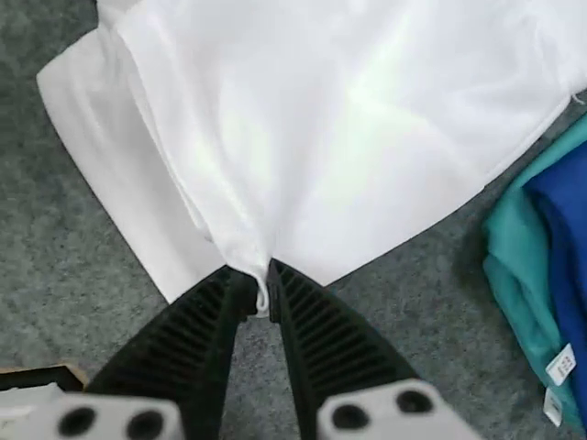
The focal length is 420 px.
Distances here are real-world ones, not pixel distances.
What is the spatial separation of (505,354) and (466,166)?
0.120 m

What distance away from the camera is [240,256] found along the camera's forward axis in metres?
0.135

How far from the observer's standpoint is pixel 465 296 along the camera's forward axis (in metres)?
0.220

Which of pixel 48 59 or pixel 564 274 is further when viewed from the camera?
pixel 564 274

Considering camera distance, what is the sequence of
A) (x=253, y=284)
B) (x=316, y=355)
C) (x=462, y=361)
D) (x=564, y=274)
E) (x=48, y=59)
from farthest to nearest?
(x=462, y=361) > (x=564, y=274) > (x=48, y=59) > (x=253, y=284) > (x=316, y=355)

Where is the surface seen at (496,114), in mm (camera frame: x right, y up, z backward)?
(89, 43, -178)

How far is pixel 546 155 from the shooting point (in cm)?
19.8

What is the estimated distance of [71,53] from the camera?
162mm

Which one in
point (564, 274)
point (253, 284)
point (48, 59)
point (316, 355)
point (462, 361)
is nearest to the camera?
point (316, 355)

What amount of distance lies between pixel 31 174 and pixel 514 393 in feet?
0.895

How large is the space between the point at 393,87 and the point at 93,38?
119 mm

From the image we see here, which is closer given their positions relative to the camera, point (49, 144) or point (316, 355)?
point (316, 355)

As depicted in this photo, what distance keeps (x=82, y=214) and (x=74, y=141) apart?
0.031m

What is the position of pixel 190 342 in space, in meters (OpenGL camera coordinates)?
(-0.022, -0.029, -0.095)

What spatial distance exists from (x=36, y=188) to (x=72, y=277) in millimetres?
41

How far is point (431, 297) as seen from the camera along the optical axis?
0.710 feet

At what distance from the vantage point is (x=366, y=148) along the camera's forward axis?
0.172 metres

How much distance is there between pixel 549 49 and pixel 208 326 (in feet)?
0.595

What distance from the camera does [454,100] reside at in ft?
0.572

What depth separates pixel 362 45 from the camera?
164 millimetres

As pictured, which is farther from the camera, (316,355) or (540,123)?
(540,123)

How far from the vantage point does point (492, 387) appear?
0.237 metres

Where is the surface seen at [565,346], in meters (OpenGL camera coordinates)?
(0.137, -0.065, -0.205)
